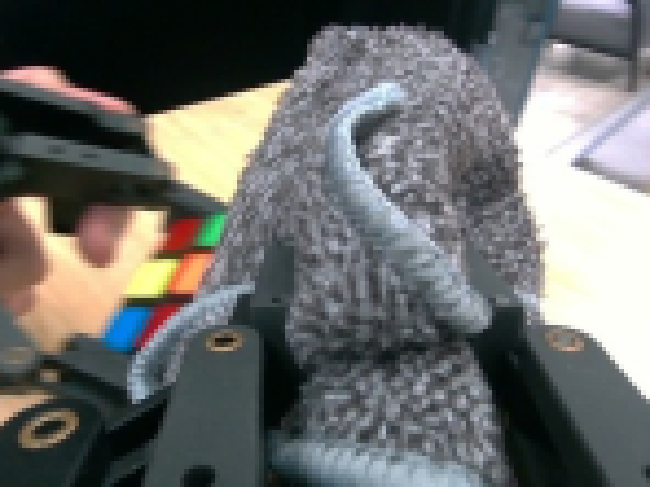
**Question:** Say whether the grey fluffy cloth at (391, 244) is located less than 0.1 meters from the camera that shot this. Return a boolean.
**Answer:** True

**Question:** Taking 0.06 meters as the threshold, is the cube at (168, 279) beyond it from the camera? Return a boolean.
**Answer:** True

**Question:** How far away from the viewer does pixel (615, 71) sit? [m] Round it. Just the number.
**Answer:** 2.87

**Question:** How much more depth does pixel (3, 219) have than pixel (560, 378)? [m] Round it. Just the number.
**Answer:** 0.11

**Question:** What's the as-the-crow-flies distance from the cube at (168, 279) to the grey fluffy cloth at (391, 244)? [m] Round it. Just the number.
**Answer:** 0.09

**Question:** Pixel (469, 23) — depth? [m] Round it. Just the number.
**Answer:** 1.29

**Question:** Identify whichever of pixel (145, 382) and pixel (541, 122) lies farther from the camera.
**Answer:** pixel (541, 122)

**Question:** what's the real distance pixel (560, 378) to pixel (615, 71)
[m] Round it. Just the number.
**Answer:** 3.55

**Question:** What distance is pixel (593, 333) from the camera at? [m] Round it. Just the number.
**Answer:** 0.28

